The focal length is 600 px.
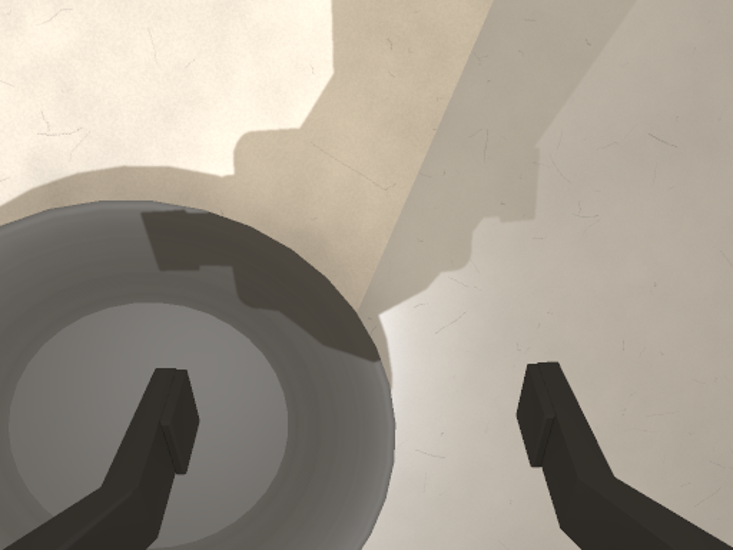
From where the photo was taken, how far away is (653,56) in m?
0.224

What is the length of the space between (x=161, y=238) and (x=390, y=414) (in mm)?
98

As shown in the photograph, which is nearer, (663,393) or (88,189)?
(88,189)

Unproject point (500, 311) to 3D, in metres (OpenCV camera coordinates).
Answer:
(0.053, 0.014, 0.237)

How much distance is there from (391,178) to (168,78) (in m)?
0.083

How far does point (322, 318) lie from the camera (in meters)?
0.205

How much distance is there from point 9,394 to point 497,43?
21.1 cm

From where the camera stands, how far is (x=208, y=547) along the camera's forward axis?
0.758 feet

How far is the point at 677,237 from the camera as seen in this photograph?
0.243 meters

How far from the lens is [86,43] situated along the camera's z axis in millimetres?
191

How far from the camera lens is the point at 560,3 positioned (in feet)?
0.703

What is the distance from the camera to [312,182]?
0.213 metres

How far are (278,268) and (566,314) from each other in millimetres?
120

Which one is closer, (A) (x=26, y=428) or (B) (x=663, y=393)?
(A) (x=26, y=428)

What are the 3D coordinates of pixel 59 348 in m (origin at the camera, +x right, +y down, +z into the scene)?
(-0.107, 0.026, 0.207)

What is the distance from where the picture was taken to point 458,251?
0.749 ft

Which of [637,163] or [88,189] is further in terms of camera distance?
[637,163]
